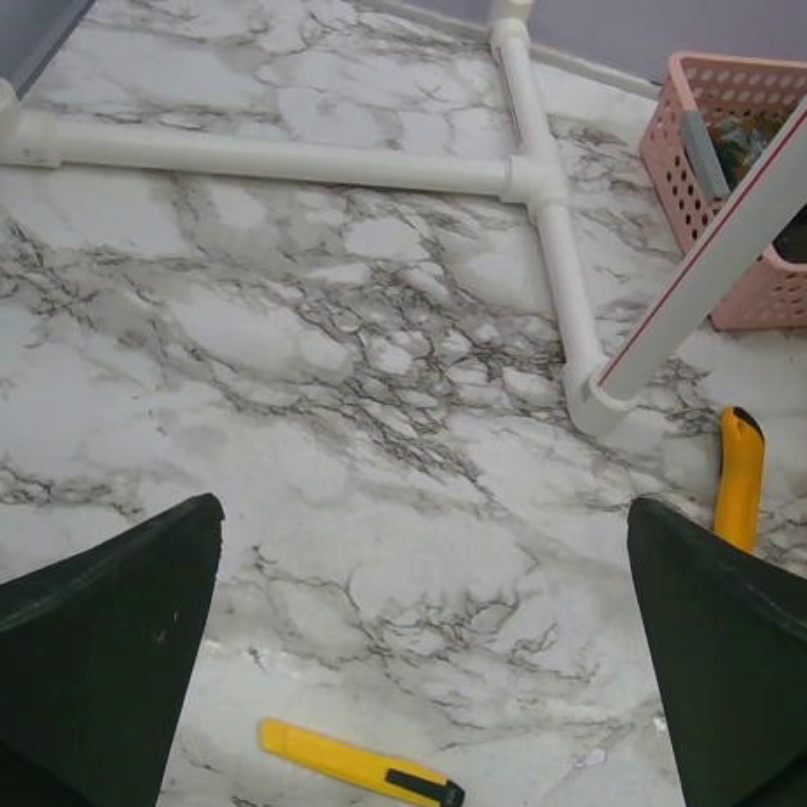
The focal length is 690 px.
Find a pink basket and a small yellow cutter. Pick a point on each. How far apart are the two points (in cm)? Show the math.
Pink basket: pixel (781, 292), depth: about 46.4 cm
Small yellow cutter: pixel (407, 781), depth: about 32.2 cm
Offset across the image: about 35.7 cm
Depth offset = 46.4 - 32.2 = 14.2 cm
Straight-line distance = sqrt(offset across the image^2 + depth offset^2) = sqrt(35.7^2 + 14.2^2) = 38.4 cm
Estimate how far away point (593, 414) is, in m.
0.414
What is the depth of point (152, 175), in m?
0.460
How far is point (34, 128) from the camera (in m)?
0.421
